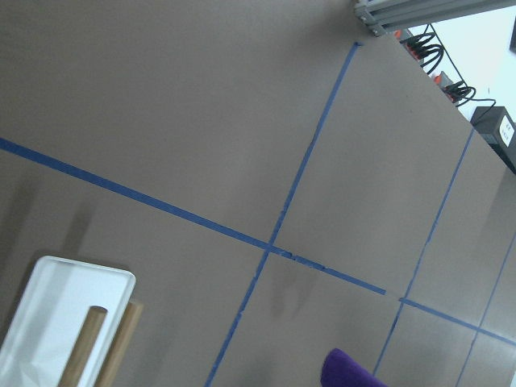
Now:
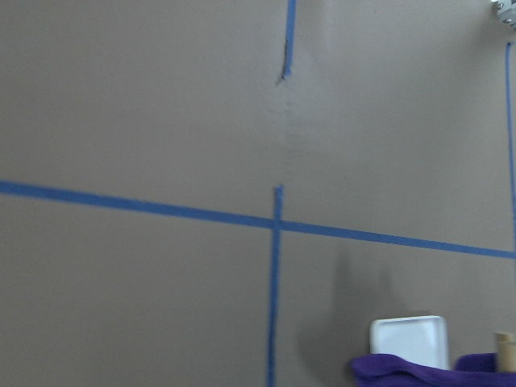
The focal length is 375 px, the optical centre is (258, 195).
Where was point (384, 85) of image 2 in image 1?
[167, 20]
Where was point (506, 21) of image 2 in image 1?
[361, 18]
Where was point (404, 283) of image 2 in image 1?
[106, 230]
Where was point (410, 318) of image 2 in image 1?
[97, 265]
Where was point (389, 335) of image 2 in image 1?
[60, 274]
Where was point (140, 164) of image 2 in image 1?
out of view
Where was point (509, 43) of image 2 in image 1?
[356, 43]
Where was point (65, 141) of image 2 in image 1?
out of view
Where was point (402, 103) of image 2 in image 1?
[184, 49]
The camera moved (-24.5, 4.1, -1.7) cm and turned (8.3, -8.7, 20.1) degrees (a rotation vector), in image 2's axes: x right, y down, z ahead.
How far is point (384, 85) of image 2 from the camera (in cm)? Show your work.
In image 1: (167, 20)
Lens distortion: small
Corrected for the turn = (167, 20) rotated by (-8.3, 8.7, -20.1) degrees = (187, 114)
Disparity in x = 187 − 384 = -197 px
Pixels from centre = 187 − 258 = -71 px
Depth = (focal length × move right − pixels from centre × move ahead) / disparity = (375 × (-24.5) − (-71) × (-1.7)) / (-197) = (-9187.5 − 120.7) / (-197) = -9308.2 / (-197) = 47.2 cm
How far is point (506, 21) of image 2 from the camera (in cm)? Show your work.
In image 1: (361, 18)
Lens distortion: small
Corrected for the turn = (361, 18) rotated by (-8.3, 8.7, -20.1) degrees = (358, 41)
Disparity in x = 358 − 506 = -148 px
Pixels from centre = 358 − 258 = 100 px
Depth = (focal length × move right − pixels from centre × move ahead) / disparity = (375 × (-24.5) − 100 × (-1.7)) / (-148) = (-9187.5 − (-170)) / (-148) = -9017.5 / (-148) = 60.9 cm
